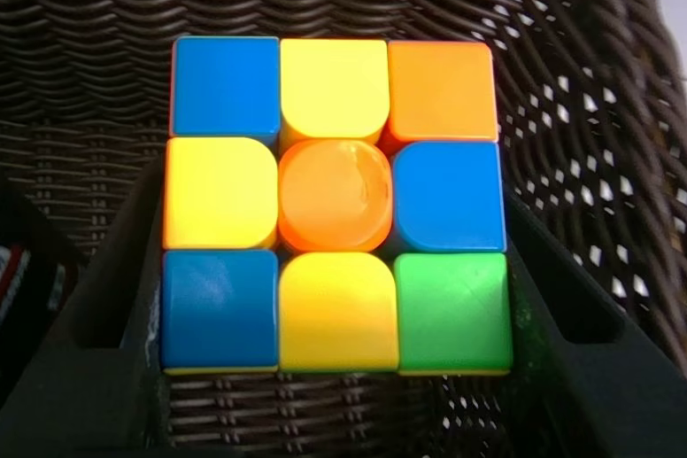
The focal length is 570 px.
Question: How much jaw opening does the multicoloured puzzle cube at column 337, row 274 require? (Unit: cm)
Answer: 6.0 centimeters

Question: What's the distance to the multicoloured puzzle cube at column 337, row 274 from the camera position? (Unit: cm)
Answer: 9.8 centimeters

